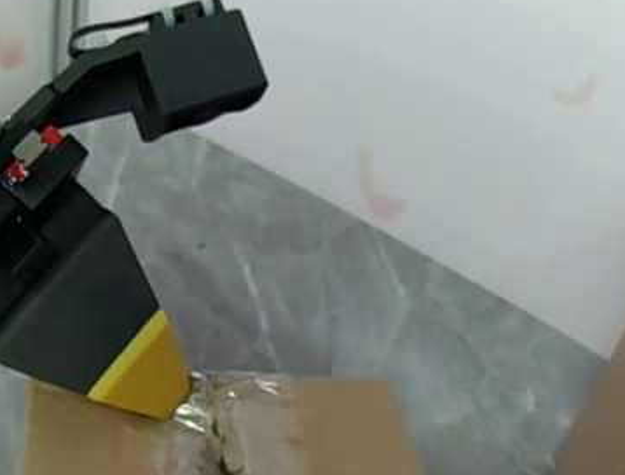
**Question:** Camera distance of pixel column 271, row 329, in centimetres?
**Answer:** 52.0

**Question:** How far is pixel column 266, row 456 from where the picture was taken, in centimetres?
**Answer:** 22.1

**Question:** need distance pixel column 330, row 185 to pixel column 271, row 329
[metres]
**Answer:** 0.193

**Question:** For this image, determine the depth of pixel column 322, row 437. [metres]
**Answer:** 0.233

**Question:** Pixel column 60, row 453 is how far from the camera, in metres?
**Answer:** 0.209

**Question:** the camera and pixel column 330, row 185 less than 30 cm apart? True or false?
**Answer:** False

